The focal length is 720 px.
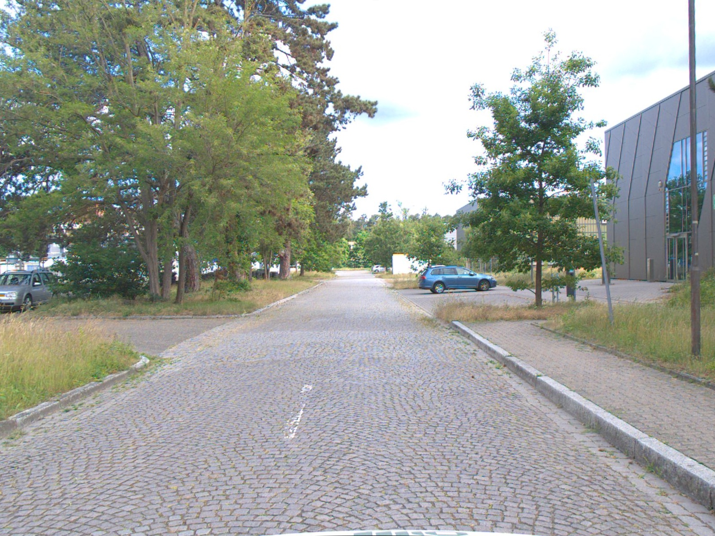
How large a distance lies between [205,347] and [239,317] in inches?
352

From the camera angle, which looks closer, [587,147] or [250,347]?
[250,347]

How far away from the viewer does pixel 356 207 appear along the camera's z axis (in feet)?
221

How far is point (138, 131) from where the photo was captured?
2380 cm

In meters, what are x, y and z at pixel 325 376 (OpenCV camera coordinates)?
(-0.45, 1.47, 10.25)

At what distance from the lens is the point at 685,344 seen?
9847mm

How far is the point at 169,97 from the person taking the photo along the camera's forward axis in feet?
74.4

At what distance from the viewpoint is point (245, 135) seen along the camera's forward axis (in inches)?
960

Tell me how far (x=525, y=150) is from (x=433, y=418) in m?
14.9

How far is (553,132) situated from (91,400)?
15658mm

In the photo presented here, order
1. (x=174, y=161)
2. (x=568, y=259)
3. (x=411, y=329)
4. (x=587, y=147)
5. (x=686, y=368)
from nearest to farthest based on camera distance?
1. (x=686, y=368)
2. (x=411, y=329)
3. (x=587, y=147)
4. (x=568, y=259)
5. (x=174, y=161)

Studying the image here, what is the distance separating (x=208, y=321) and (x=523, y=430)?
636 inches

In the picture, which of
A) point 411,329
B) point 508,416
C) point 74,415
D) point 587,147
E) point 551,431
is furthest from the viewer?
point 587,147

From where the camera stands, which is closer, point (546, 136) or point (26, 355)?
point (26, 355)

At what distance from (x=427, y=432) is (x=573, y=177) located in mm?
14204

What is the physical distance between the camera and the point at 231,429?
6982mm

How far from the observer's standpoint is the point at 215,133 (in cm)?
2137

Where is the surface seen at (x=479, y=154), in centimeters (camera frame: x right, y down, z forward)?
(335, -296, 1975)

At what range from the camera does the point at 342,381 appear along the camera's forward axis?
9713 mm

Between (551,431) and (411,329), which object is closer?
(551,431)

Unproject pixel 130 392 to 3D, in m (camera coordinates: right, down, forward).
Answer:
(-3.06, 1.60, 9.82)

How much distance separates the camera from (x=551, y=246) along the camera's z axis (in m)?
19.9

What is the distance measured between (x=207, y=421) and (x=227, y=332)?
1143cm
